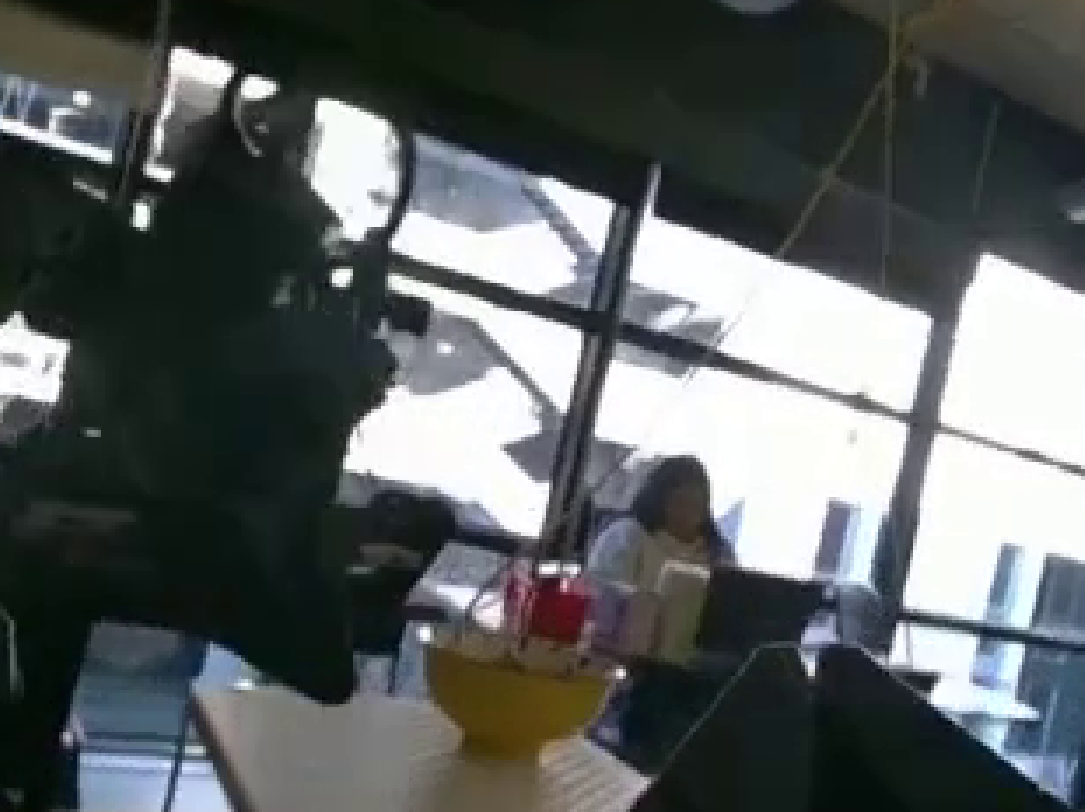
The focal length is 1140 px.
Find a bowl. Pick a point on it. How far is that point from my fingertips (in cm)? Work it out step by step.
Where the fingertips would meet: pixel (822, 689), depth ~ 10.9 cm
Bowl: pixel (523, 705), depth ~ 61.9 cm
Ahead = object depth - fingertip depth = 61.9 - 10.9 = 51.0 cm
Right of the fingertips ~ -11.3 cm
Down from the fingertips ~ 9.6 cm
Straight-line distance = sqrt(ahead**2 + right**2 + down**2) = sqrt(51.0**2 + (-11.3)**2 + 9.6**2) = 53.1 cm
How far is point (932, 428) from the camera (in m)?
4.21
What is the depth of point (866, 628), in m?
4.19
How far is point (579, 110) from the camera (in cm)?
337.3
